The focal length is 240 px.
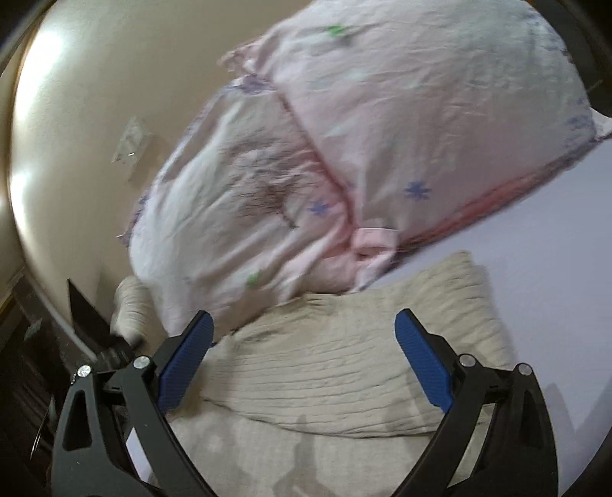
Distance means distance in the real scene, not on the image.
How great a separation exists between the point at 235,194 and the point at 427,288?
247 millimetres

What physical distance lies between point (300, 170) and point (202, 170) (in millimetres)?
133

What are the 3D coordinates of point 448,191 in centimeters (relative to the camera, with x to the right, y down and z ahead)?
(14.8, -6.0, 20.3)

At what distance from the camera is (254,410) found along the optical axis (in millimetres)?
227

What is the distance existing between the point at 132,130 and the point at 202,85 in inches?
8.28

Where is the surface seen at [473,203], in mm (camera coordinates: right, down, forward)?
(186, -52, 205)

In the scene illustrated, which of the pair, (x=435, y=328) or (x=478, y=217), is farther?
(x=478, y=217)

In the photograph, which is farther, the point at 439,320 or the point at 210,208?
the point at 210,208

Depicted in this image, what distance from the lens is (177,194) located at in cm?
30.4

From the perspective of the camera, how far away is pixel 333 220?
0.296 meters

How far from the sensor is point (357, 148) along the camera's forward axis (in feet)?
0.717

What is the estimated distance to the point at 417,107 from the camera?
168 millimetres

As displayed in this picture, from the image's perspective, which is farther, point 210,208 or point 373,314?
point 210,208

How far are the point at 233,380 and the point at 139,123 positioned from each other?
55.9 centimetres

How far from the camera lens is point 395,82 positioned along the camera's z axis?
164mm

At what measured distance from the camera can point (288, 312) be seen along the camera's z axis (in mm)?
309

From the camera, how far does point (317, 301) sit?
286mm

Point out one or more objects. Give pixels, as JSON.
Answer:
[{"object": "beige cable-knit sweater", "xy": [344, 367]}, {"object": "beige wall", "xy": [77, 115]}, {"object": "lavender bed sheet", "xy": [555, 237]}]
